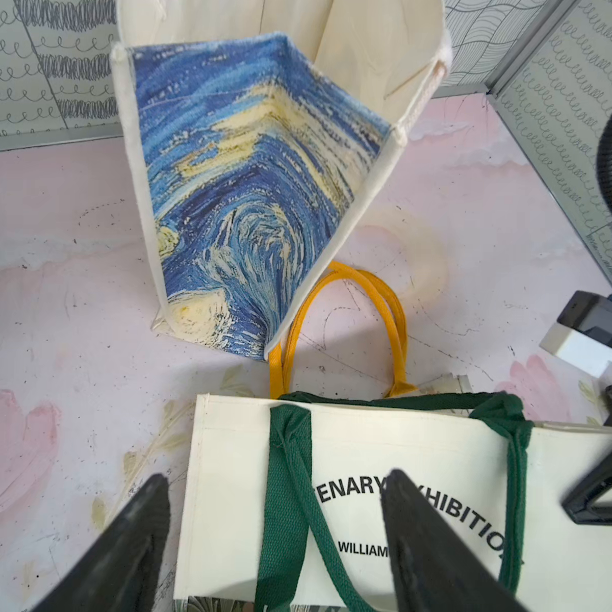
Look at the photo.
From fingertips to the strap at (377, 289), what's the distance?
38.9 cm.

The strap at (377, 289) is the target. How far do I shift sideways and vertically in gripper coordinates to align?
13.3 cm right, 10.9 cm down.

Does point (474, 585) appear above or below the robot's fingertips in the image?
Below.

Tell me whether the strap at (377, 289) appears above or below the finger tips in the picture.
Above.

